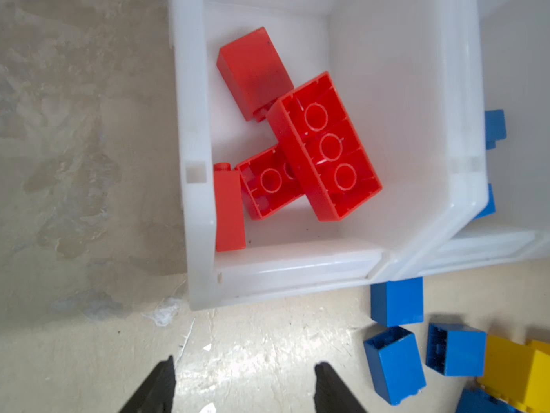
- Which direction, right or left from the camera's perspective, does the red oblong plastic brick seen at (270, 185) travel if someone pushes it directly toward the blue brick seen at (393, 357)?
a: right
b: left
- a
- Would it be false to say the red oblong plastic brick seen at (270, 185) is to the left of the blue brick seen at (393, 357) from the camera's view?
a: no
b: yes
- a
